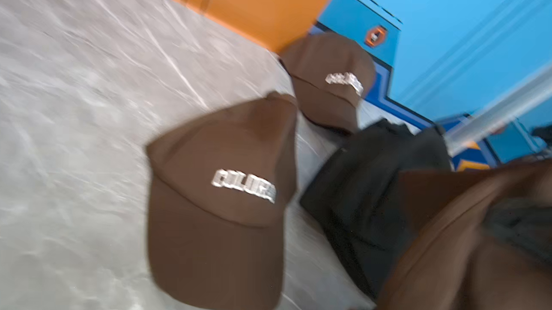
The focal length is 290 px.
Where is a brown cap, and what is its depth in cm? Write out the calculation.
Location: (331, 68)
Opposite edges: (283, 64), (367, 92)
Apparent span = √((367 − 283)² + (92 − 64)²) = 89 px
Actual span ≈ 17.0 cm
Depth = focal length × actual span / apparent span = 290 × 17.0 / 89 = 55.4 cm
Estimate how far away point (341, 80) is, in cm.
53.4
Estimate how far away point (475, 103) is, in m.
0.776
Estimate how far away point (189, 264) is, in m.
0.258
